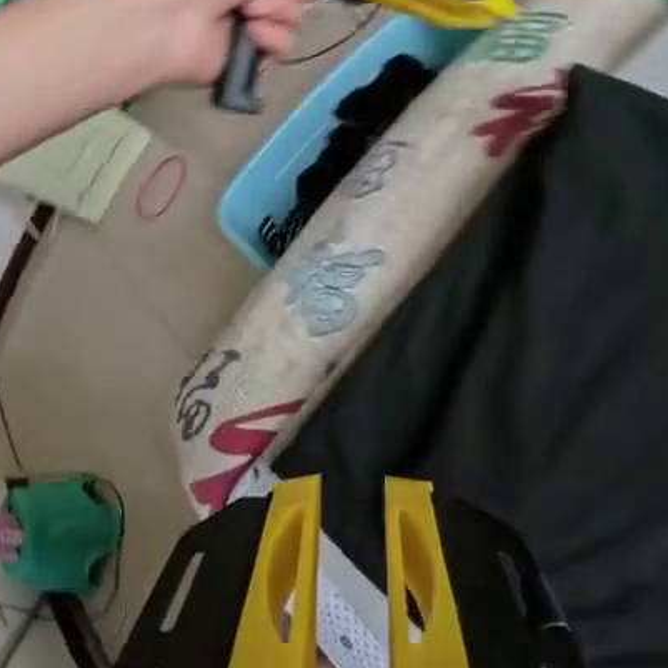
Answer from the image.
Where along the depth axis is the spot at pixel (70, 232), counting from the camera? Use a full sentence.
Measured from the camera, the spot at pixel (70, 232) is 233.8 cm away.
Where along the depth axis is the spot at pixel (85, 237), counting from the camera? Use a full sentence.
Measured from the camera, the spot at pixel (85, 237) is 221.4 cm away.
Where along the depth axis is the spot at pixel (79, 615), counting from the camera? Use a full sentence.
Measured from the camera, the spot at pixel (79, 615) is 134.1 cm away.
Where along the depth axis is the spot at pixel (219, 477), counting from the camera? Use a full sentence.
Measured from the camera, the spot at pixel (219, 477) is 47.8 cm away.
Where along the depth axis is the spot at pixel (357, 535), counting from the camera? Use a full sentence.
Measured from the camera, the spot at pixel (357, 535) is 38.2 cm away.
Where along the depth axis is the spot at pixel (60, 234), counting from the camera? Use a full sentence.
Measured from the camera, the spot at pixel (60, 234) is 240.6 cm away.
